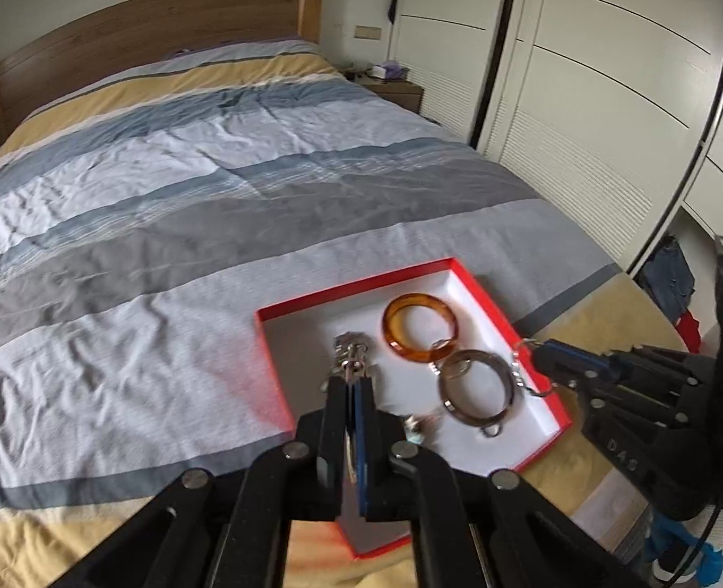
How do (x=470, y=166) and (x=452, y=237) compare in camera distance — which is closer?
(x=452, y=237)

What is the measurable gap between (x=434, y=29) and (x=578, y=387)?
182.2cm

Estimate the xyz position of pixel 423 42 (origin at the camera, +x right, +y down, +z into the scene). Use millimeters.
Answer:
(348, -1357, 1350)

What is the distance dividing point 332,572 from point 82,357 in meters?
0.296

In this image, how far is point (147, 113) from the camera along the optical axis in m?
0.707

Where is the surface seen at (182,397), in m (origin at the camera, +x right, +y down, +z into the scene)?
(-0.149, 0.085, 0.232)

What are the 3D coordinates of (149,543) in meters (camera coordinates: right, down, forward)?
(-0.042, 0.050, 0.040)

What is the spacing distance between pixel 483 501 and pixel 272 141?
0.649 metres

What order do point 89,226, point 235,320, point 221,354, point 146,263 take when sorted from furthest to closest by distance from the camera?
point 89,226 → point 146,263 → point 235,320 → point 221,354

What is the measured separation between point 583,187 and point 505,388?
3.584ft

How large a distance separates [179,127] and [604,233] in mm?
1380

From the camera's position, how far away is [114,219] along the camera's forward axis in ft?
1.244

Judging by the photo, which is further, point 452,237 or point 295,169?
point 295,169

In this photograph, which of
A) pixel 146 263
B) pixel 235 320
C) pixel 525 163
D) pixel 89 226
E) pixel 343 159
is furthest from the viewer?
pixel 525 163

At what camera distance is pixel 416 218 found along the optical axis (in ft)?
1.380

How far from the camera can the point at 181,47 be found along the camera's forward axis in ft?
3.326

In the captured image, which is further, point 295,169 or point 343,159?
point 343,159

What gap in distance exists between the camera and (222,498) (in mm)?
59

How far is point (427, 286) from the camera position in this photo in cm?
33.5

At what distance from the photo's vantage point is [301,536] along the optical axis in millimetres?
177

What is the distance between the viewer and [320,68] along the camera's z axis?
3.567 ft

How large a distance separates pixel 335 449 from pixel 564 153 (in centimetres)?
133.1

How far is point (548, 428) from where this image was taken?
0.243 meters
